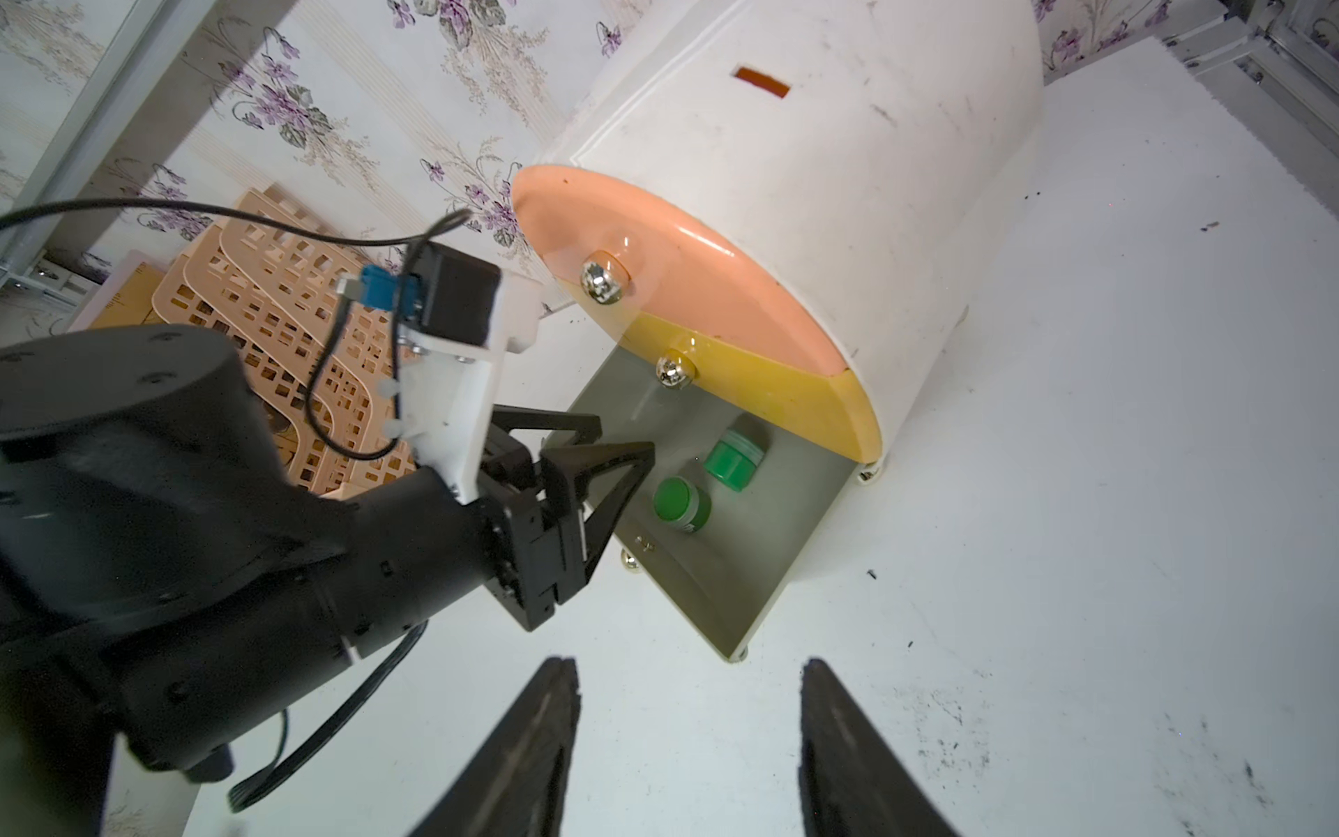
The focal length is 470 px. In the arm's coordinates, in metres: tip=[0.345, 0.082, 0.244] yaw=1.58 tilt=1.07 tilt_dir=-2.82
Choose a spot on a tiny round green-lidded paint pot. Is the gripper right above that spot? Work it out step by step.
Tiny round green-lidded paint pot: at (681, 501)
Spot straight below the gripper: (874, 700)
Gap right in the picture ~ -0.103 m
Gap up in the picture ~ 0.117 m
Picture right, in the arm's axes = (cos(yaw), sin(yaw)) = (cos(1.58), sin(1.58)) = (-0.009, 1.000)
Picture up, in the arm's axes = (-sin(yaw), cos(yaw)) = (-1.000, -0.009)
Move = gap right * picture right + gap up * picture up = -0.103 * (-0.009, 1.000) + 0.117 * (-1.000, -0.009) = (-0.116, -0.104) m
New position = tip + move = (0.345, 0.082) + (-0.116, -0.104) = (0.229, -0.022) m
Length of the move = sqrt((-0.116)**2 + (-0.104)**2) = 0.156 m
Lined up (within 0.02 m)? 0.156 >= 0.02, so no
